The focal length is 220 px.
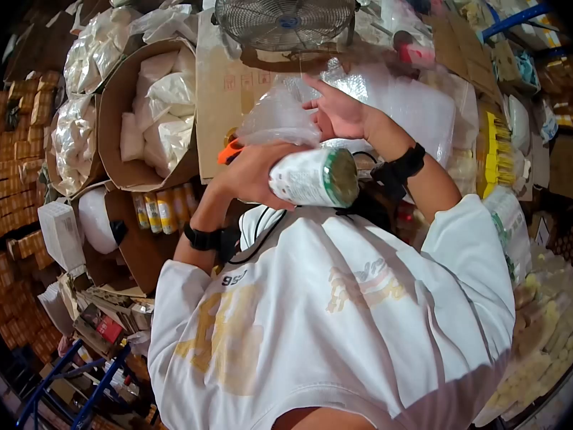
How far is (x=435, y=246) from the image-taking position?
0.318 m

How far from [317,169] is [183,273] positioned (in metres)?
0.268

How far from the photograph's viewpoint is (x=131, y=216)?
1.030 m

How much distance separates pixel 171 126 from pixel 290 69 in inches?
29.03

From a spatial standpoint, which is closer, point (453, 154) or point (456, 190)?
point (456, 190)

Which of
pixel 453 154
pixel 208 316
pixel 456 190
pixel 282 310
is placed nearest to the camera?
pixel 282 310

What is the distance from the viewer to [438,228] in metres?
0.315

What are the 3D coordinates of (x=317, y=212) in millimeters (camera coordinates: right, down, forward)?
(63, -4, 445)

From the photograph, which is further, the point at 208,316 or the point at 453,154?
the point at 453,154

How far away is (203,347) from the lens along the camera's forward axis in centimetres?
21.7

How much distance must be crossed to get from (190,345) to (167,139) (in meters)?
1.142

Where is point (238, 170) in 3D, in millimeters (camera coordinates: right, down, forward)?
(-76, -71, 339)

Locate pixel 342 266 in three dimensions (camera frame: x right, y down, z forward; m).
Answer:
(0.076, 0.069, 0.286)

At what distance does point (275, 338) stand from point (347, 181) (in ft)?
0.743

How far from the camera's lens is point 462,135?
638 millimetres

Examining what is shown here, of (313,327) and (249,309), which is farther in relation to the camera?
(249,309)

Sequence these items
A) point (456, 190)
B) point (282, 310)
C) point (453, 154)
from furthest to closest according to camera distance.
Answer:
point (453, 154) > point (456, 190) > point (282, 310)

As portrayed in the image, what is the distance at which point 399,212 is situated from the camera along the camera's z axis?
3.915 ft

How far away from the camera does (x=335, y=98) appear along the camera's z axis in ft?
1.029

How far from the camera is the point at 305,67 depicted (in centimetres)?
73.1

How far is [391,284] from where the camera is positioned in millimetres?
227

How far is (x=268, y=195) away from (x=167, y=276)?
22.2 centimetres

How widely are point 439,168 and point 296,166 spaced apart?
246 mm
